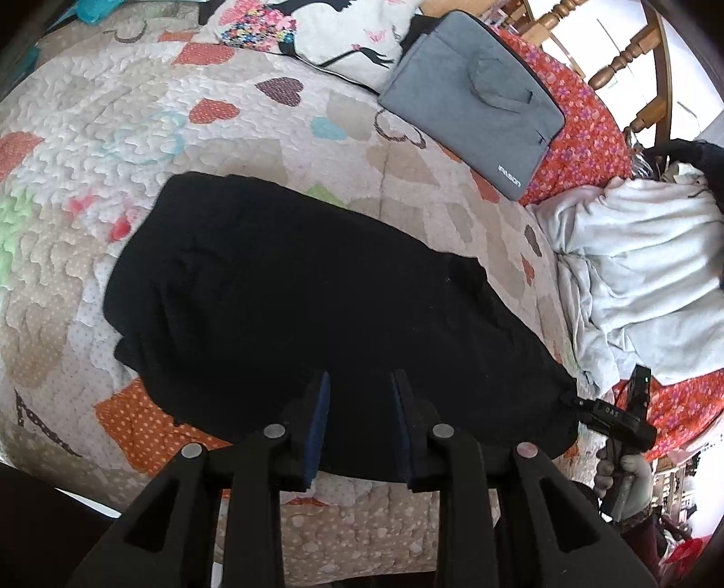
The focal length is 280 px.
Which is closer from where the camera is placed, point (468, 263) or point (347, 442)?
point (347, 442)

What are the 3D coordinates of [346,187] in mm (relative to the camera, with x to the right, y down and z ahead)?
(-14, -120, 270)

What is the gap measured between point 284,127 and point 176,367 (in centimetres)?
28.1

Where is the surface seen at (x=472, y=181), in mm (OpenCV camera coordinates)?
(209, -229, 452)

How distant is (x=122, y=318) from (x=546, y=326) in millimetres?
554

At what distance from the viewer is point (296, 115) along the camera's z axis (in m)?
0.289

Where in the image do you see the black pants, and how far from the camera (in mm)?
(316,307), 182 mm

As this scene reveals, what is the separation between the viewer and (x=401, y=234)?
0.242 meters

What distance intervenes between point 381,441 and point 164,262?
0.181 meters

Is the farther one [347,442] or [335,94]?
[335,94]

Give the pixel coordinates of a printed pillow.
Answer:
(326, 31)

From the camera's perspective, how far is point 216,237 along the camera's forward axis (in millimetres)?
159

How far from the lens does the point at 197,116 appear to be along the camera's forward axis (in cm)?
21.0

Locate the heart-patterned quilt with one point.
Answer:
(113, 135)

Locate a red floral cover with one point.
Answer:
(583,122)

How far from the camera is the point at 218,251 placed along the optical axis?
15.8 centimetres

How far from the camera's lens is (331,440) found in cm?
15.9

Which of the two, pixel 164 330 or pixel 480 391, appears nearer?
pixel 164 330

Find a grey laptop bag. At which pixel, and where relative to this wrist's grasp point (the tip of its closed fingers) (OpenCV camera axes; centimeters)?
[474, 89], offset (21.7, -44.2, 24.8)

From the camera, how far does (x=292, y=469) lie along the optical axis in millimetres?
64

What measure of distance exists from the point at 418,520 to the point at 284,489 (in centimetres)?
17.7

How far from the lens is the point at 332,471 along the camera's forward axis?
0.153m

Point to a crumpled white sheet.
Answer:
[643, 271]
